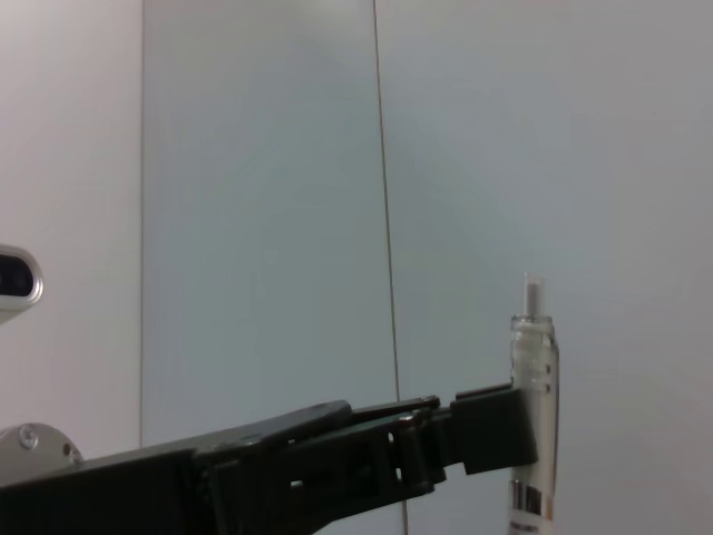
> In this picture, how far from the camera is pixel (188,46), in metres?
It's 0.810m away.
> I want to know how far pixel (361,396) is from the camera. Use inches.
That's 22.7in.
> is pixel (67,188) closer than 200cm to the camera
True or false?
true
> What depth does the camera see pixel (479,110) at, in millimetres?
About 527mm from the camera.
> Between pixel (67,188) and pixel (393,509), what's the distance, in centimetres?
About 52.5cm.
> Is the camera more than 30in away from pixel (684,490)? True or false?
false
